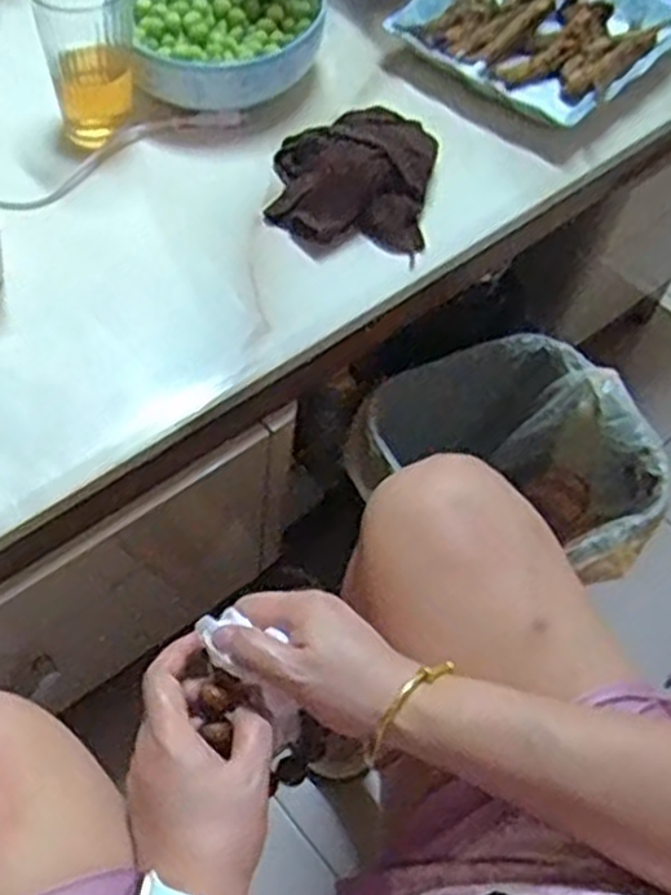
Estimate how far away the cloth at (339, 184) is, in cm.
77.5
